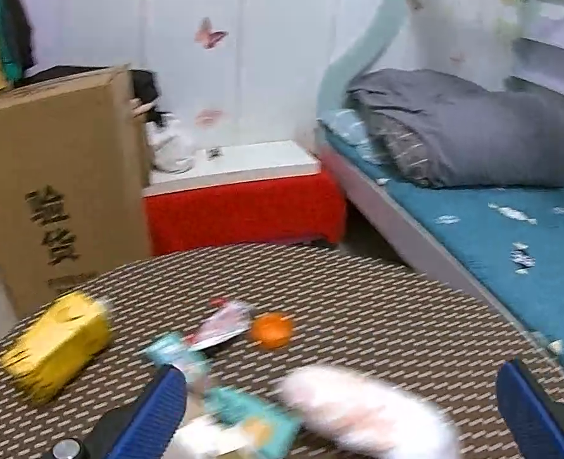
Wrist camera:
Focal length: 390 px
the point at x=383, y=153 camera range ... 1.4 metres
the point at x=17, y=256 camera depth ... 0.9 metres
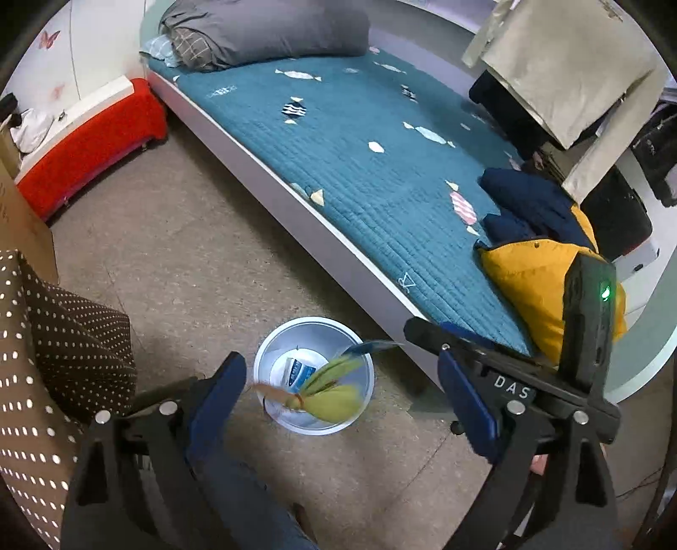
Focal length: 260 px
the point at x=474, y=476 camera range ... 0.7 metres
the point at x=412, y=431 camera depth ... 0.7 metres
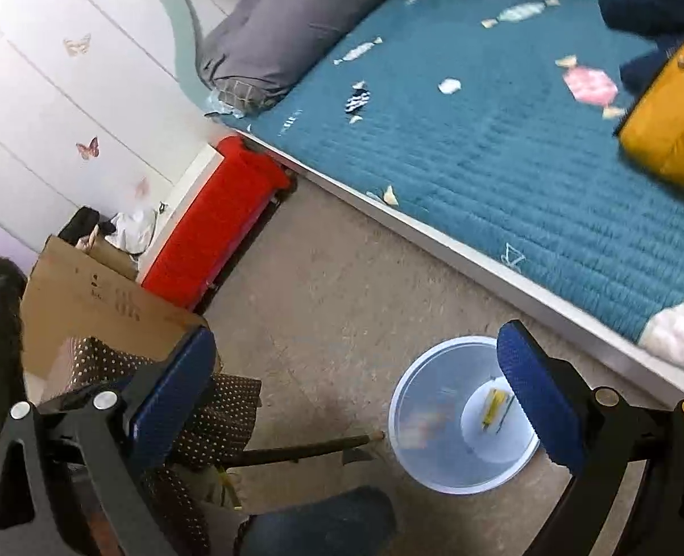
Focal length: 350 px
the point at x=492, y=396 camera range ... 0.6 metres
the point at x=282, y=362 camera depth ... 1.1 metres
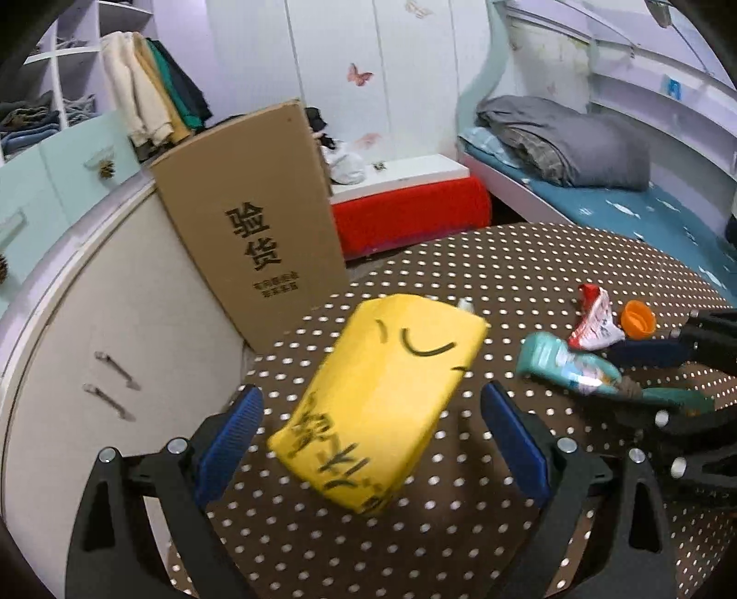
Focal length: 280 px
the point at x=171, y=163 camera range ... 0.5 metres
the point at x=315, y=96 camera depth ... 1.0 metres
